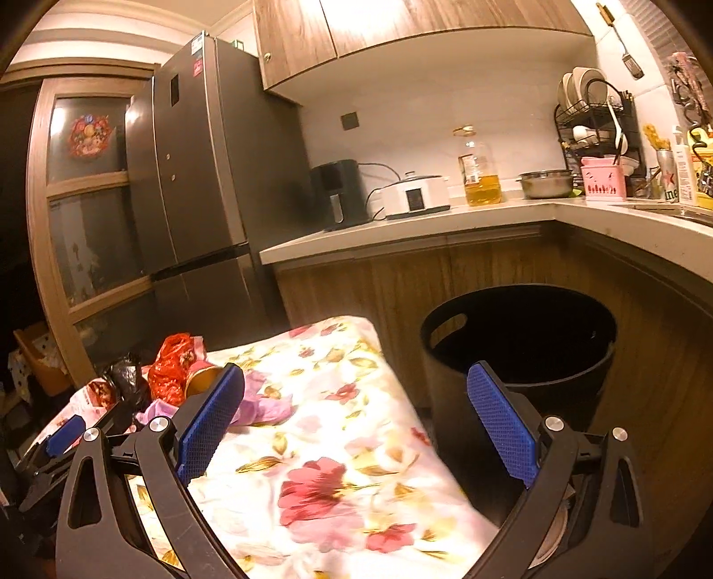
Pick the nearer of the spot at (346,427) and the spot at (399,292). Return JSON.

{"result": "spot at (346,427)"}

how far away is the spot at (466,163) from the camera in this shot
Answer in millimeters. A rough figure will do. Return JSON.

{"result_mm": 945}

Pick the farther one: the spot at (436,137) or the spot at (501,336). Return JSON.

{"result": "spot at (436,137)"}

